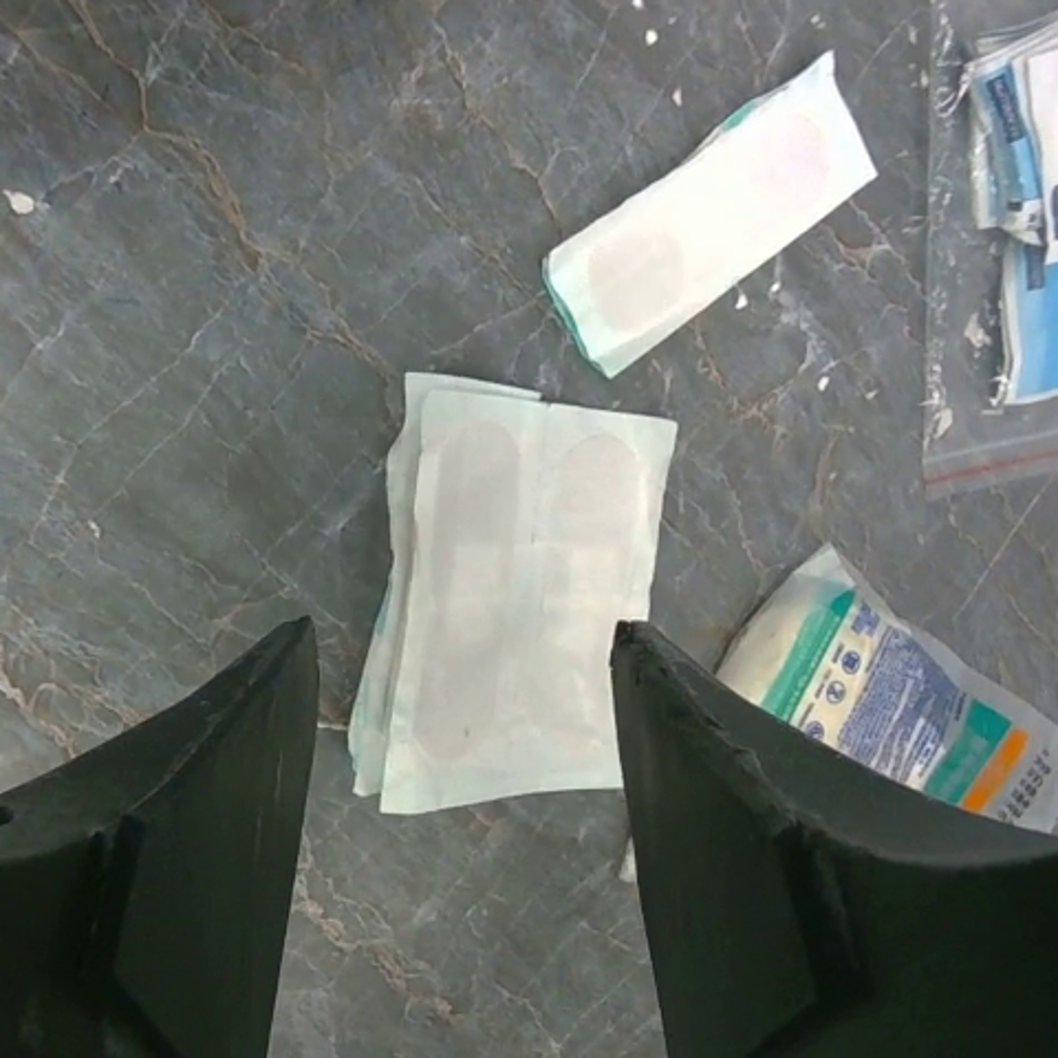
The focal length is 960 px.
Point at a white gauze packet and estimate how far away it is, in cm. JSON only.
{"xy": [779, 166], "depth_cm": 21.3}
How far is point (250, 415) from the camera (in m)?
0.185
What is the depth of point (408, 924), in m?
0.214
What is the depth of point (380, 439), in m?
0.194
